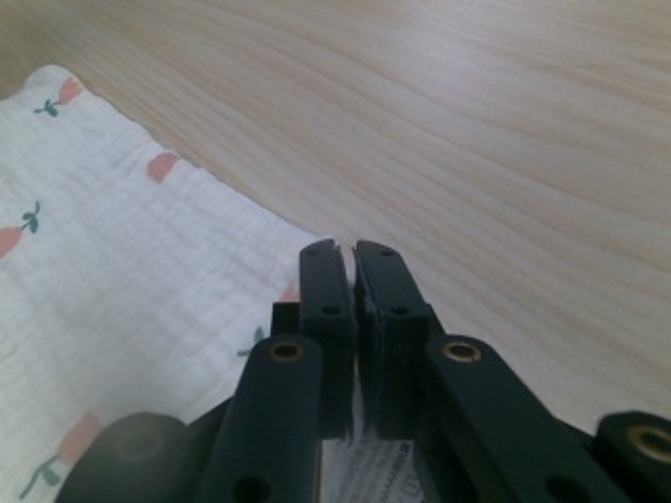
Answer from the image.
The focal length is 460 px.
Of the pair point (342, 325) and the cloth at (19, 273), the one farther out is the cloth at (19, 273).
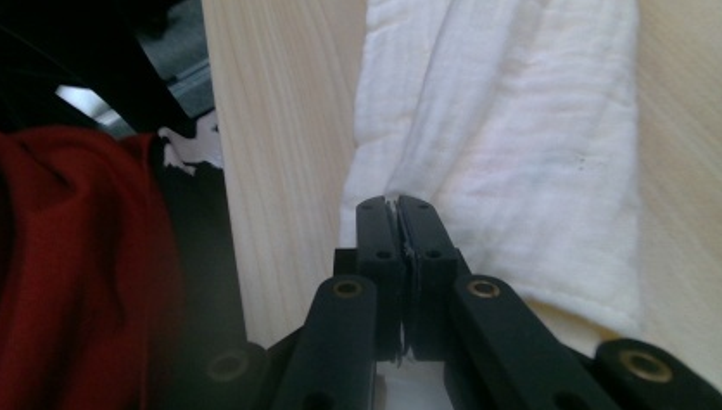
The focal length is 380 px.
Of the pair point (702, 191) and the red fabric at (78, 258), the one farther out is the red fabric at (78, 258).
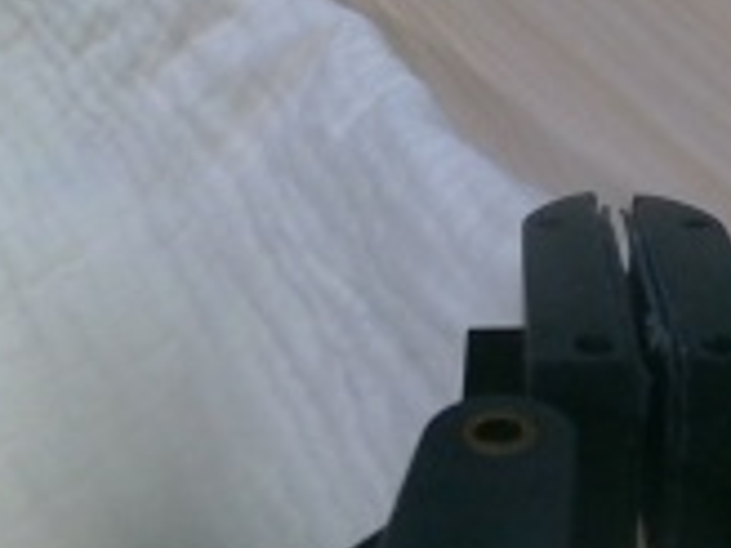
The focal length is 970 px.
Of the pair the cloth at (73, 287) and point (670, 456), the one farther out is the cloth at (73, 287).
